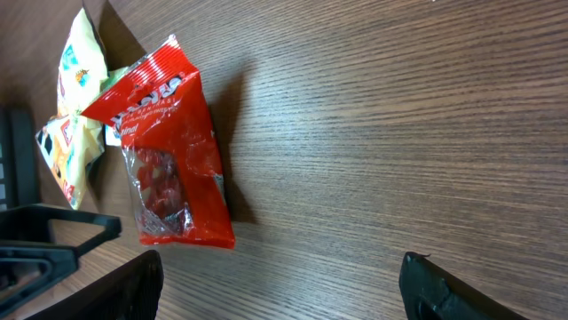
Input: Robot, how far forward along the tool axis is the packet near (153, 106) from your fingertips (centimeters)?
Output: 13.2
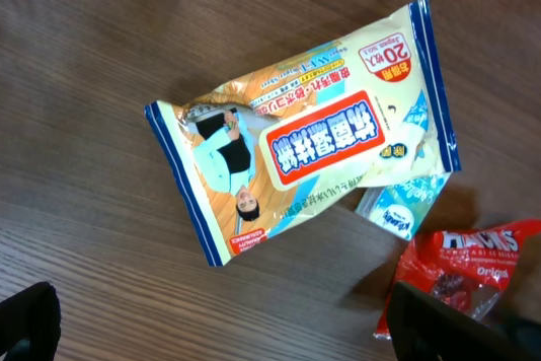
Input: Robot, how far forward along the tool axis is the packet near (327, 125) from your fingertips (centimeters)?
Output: 16.7
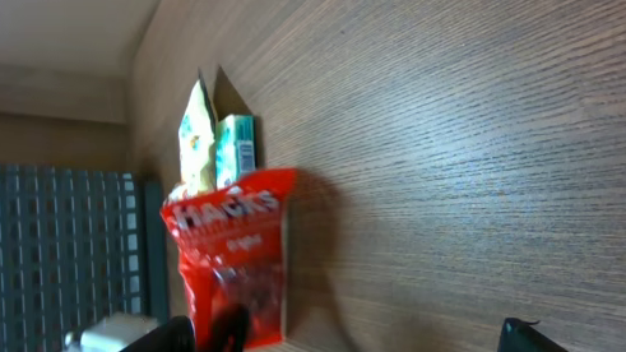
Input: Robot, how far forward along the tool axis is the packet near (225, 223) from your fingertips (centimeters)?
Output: 21.3
